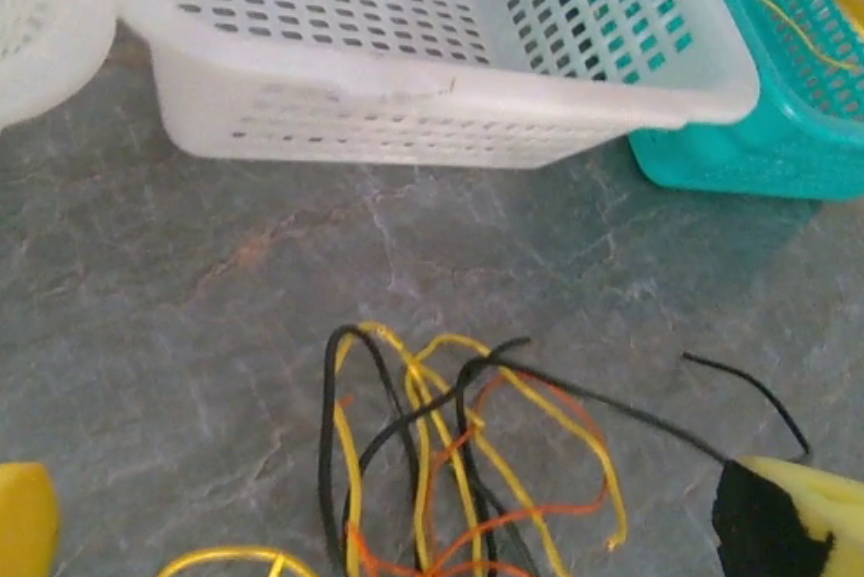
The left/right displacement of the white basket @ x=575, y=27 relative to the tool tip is 0.100 metres to the right.
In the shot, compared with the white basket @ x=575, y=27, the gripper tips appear lower.
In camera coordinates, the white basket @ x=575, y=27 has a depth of 0.352 metres.
